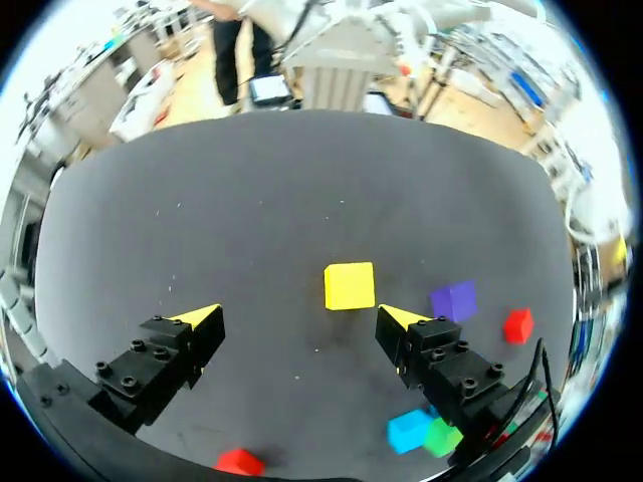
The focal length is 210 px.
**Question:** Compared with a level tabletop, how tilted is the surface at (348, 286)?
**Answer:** 1°

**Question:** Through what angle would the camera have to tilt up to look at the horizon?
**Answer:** 73°

